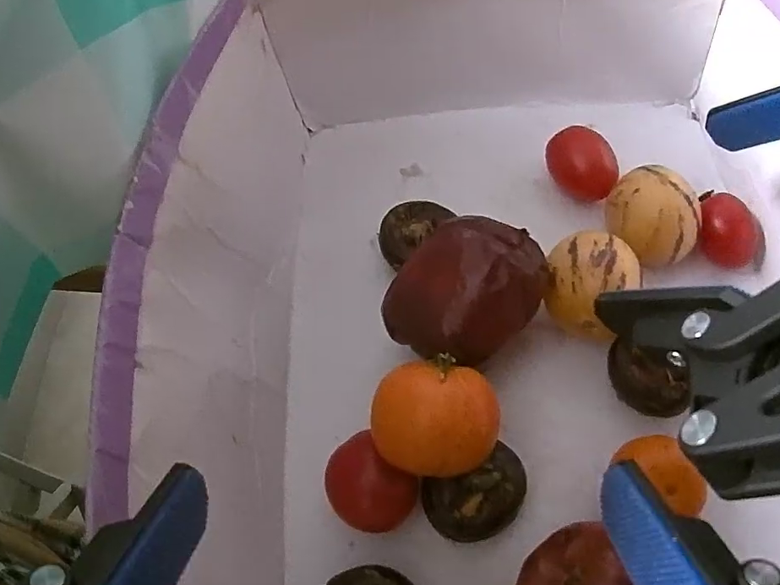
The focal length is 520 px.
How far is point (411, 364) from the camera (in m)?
0.186
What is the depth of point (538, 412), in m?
0.222
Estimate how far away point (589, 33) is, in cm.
24.1
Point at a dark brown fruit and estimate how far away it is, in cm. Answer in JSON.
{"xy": [474, 491], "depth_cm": 18.7}
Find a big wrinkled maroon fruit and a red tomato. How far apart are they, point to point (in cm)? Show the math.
Big wrinkled maroon fruit: pixel (466, 290), depth ≈ 18.6 cm
Red tomato: pixel (371, 480), depth ≈ 19.1 cm
Gap across the image ≈ 7.9 cm
Depth gap = 19.1 − 18.6 = 0.5 cm
Straight-line distance = √(gap across the image² + depth gap²) = √(7.9² + 0.5²) = 7.9 cm
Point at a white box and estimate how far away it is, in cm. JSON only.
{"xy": [206, 314], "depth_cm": 18.4}
